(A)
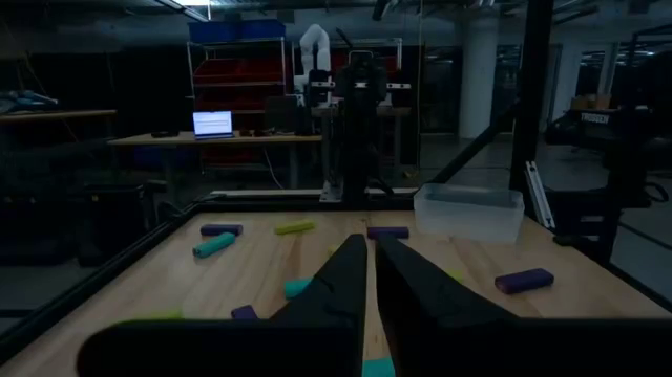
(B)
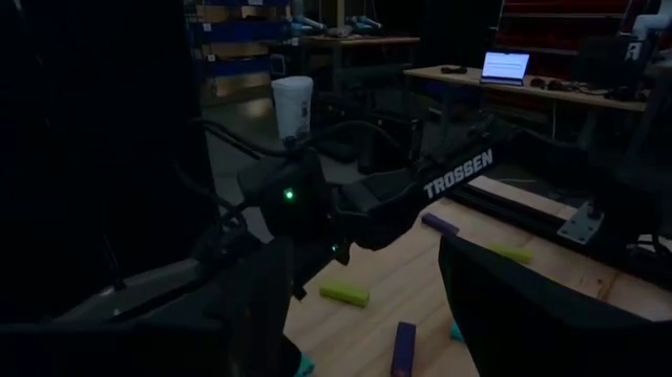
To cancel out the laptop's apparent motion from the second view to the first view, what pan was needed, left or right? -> Left.
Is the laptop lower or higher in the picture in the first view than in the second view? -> Lower.
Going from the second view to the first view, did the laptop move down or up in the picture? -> Down.
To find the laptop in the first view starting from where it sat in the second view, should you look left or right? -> Left.
